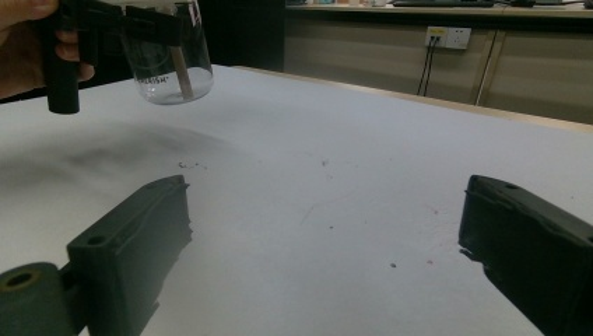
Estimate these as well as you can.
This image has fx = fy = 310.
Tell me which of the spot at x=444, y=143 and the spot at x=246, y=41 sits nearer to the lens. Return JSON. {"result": "spot at x=444, y=143"}
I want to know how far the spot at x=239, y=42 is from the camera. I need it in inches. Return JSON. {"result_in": 47.8}
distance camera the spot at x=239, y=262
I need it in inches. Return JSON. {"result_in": 7.2}
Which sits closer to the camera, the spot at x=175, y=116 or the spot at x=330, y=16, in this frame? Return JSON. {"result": "spot at x=175, y=116"}
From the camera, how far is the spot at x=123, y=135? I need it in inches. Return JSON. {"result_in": 13.7}
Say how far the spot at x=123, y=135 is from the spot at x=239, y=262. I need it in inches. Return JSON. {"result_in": 9.9}
